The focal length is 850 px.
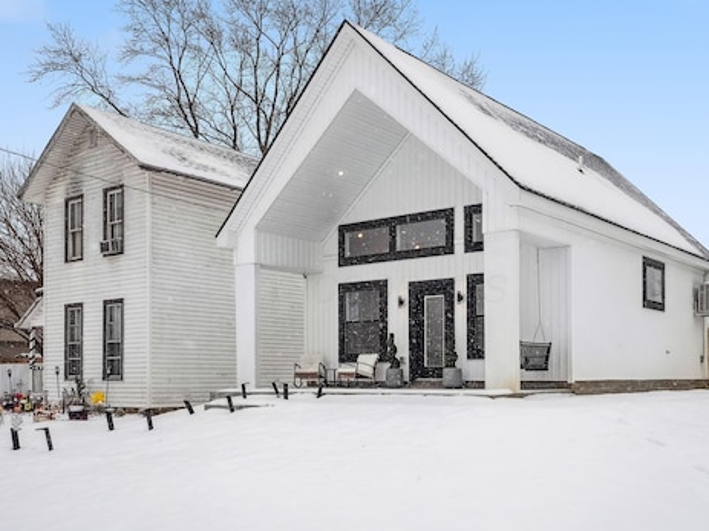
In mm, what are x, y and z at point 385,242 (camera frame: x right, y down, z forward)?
(633, -471, 17467)

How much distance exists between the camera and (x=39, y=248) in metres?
33.9

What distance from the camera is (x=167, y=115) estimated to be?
33.7 m

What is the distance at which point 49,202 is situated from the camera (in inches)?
911

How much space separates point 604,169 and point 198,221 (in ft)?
36.2

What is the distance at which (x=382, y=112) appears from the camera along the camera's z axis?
15900mm

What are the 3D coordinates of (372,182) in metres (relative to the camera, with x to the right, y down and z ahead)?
(0.39, -1.71, 17.66)

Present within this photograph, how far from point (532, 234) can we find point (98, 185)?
1214cm

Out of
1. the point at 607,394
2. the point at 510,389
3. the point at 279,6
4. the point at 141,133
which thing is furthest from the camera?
the point at 279,6

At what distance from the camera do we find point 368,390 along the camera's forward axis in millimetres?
15118

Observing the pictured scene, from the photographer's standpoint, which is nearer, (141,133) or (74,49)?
(141,133)

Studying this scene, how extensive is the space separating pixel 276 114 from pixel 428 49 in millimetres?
6842

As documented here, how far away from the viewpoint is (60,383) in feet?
72.6

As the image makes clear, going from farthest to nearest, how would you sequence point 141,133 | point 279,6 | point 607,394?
1. point 279,6
2. point 141,133
3. point 607,394

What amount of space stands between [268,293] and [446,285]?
21.9 ft

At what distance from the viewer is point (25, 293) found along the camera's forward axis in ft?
116

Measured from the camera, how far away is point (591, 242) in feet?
52.0

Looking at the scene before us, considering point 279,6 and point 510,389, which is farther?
point 279,6

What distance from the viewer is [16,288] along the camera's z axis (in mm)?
35183

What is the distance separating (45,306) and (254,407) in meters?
10.6

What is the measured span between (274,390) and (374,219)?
13.7ft

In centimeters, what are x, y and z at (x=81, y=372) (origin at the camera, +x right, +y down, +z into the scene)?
(-675, 267, 2151)

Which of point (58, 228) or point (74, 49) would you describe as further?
point (74, 49)
